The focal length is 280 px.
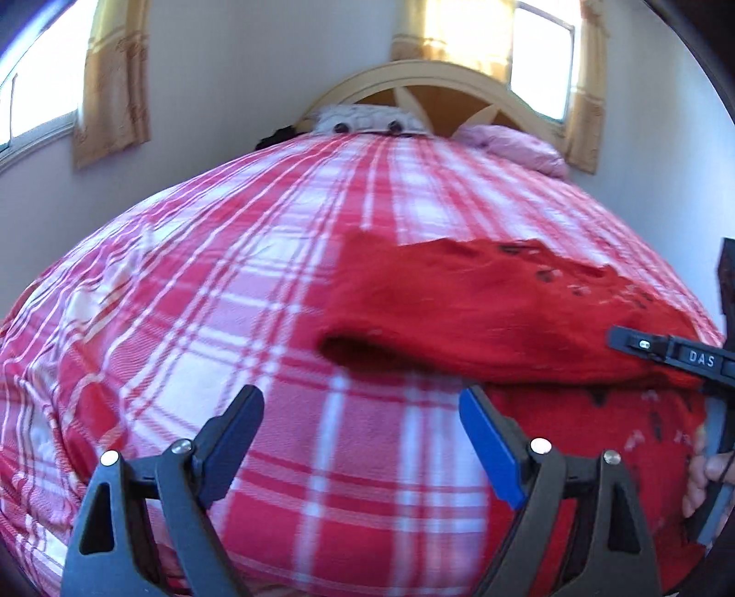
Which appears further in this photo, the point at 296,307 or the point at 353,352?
the point at 296,307

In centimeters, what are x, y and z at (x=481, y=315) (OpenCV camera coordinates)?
(8.0, 0.2, 17.2)

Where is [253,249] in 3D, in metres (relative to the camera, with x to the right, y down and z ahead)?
(-0.106, -0.063, 0.264)

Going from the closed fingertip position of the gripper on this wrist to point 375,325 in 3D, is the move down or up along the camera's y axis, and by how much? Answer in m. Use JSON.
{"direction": "up", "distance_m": 0.028}

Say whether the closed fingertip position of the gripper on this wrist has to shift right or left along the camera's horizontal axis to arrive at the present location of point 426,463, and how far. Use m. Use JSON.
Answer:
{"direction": "right", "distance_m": 0.035}

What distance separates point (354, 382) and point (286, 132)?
187.3cm

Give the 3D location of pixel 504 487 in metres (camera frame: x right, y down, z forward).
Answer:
(0.043, 0.052, 0.063)

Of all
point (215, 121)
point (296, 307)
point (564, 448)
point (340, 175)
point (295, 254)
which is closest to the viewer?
point (564, 448)

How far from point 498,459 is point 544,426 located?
0.096 m

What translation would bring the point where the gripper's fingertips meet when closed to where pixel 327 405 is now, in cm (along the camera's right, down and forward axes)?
(-1.7, 1.6, 1.6)

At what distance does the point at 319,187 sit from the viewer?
0.431 meters

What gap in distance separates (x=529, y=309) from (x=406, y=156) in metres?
0.728

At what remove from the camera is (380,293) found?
17.9cm

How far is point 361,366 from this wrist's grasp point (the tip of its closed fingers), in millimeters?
35

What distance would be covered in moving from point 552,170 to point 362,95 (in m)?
1.219

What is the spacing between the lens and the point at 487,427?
0.082 metres

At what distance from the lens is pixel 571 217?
0.516 meters

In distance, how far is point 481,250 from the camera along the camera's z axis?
27.2 cm

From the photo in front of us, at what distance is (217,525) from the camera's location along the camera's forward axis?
8.9cm

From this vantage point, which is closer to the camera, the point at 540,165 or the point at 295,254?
the point at 295,254

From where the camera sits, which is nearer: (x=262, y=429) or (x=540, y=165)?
(x=262, y=429)

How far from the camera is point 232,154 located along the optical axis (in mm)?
1609

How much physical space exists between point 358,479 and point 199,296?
0.182 m

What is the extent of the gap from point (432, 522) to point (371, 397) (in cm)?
7.7

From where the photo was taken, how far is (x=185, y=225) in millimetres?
304

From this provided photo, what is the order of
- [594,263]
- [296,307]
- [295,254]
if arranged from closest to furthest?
[296,307]
[295,254]
[594,263]

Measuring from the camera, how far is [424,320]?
168mm
